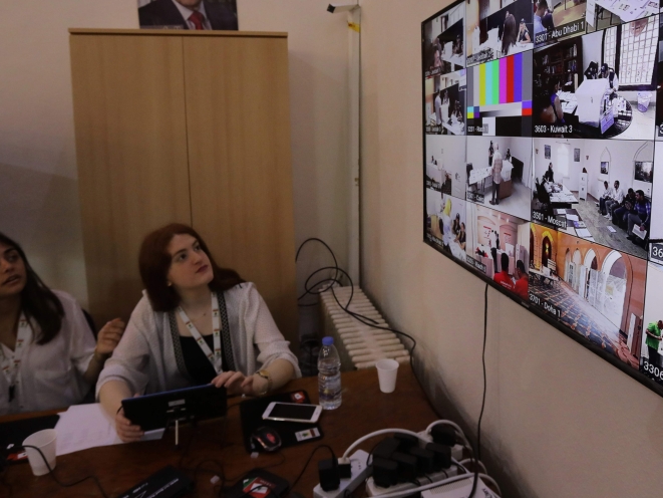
Input: Which of the two, the paper on desk seen at [89, 430] or the lanyard seen at [16, 358], is further from the camera? Answer in JSON.
Output: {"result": "lanyard"}
Input: Check if the tablet device seen at [176, 407] is closer to camera than the woman holding tablet seen at [193, 330]. Answer in JSON.
Output: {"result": true}
Input: Camera-to-spot at [262, 1] range, in feet? Answer in JSON.
Output: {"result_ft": 8}
Input: Would the spot at [265, 209] be farther from the viewpoint than the spot at [311, 74]? Answer in JSON.
Output: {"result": false}
Input: Give me the range from the camera to the spot at [48, 146]. In feet, please. Answer in JSON.
Output: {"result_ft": 7}
Input: I'm wondering how far the spot at [262, 1] is from the paper on desk seen at [89, 430]. In feet, please. Answer in JSON.
Output: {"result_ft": 6}
